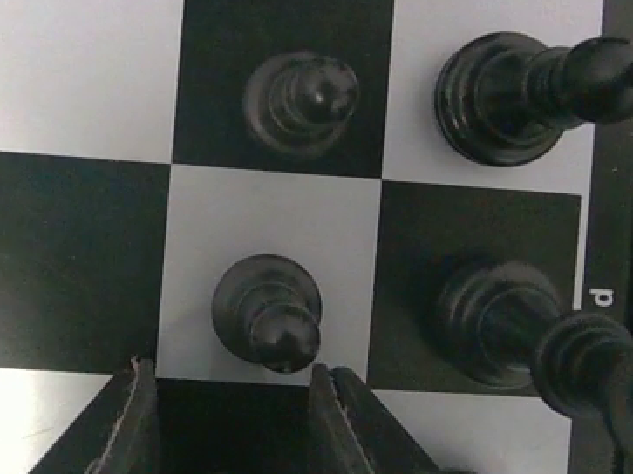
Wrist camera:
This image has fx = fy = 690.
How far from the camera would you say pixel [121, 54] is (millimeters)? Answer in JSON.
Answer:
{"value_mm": 94}
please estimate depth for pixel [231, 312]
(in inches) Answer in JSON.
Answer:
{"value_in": 3.7}
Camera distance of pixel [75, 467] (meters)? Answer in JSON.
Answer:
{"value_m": 0.064}
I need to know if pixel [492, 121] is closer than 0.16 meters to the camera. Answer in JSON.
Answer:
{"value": true}
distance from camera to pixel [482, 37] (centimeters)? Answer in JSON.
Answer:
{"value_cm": 10.1}
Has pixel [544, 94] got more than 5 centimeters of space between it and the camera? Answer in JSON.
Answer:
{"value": true}
